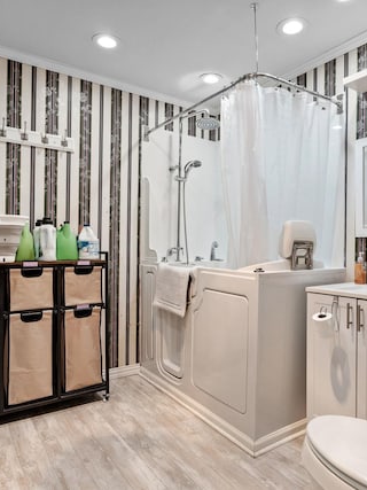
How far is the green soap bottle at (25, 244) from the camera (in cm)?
243.8
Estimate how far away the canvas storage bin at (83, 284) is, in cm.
252.3
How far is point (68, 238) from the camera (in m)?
2.60
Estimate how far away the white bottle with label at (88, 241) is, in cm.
266.8
